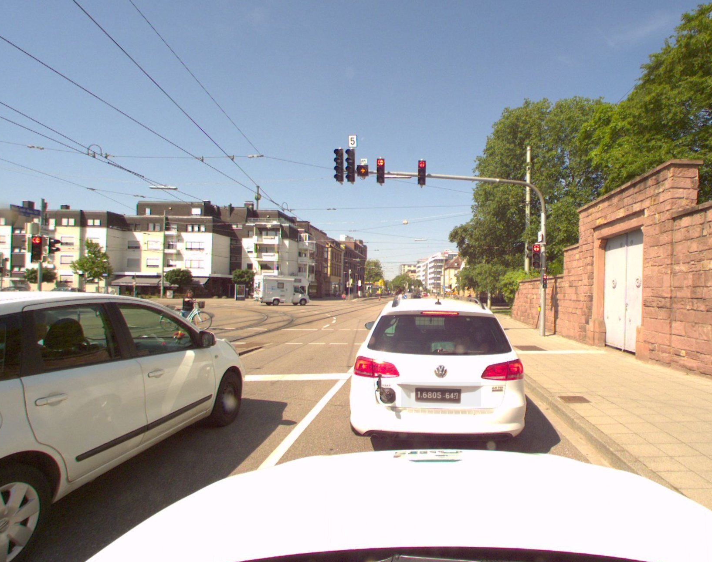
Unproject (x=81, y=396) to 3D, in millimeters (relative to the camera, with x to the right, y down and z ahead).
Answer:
(-1751, 752, 3080)

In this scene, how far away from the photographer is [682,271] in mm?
6731

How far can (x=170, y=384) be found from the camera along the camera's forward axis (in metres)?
4.02

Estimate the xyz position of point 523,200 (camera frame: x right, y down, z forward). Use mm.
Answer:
(11033, -5216, 26175)

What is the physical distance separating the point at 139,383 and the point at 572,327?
39.8ft

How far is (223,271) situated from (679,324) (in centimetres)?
7216

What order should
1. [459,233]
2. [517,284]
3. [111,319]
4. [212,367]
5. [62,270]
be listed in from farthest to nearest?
[62,270] > [459,233] > [517,284] > [212,367] > [111,319]

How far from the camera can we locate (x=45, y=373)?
2.92m

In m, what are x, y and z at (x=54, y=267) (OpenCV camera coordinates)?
(-42.61, -1.75, 69.21)

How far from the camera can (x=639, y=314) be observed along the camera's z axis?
8.64 meters

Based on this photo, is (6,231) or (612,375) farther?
(6,231)

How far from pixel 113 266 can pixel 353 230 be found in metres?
55.3

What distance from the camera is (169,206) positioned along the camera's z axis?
2906 inches

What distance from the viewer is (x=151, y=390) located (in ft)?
12.3

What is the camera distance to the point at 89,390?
3149 millimetres

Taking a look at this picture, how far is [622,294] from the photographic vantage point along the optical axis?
9.52 m

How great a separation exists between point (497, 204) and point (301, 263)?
58.8m

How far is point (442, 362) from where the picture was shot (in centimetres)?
359

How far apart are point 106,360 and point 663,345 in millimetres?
8526

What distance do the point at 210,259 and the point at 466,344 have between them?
229 feet

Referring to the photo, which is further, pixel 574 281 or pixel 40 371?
pixel 574 281

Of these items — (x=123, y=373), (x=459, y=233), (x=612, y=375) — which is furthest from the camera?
(x=459, y=233)

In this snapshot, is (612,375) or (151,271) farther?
(151,271)
